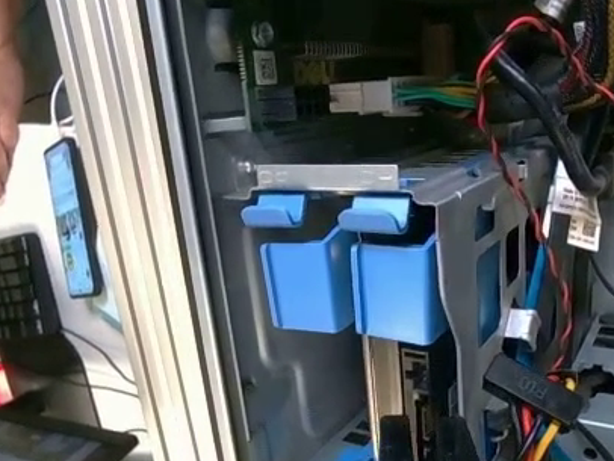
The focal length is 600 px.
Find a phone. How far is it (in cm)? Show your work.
Position in the image: (65, 170)
Edges: (61, 141), (88, 296)
Apparent size = sqrt((88 - 61)^2 + (296 - 141)^2) = 157 px
Actual size: about 16.1 cm
Depth = focal length * actual size / apparent size = 600 * 16.1 / 157 = 61.5 cm
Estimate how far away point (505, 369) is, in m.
0.183
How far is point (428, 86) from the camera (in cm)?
20.8
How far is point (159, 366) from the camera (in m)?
0.492
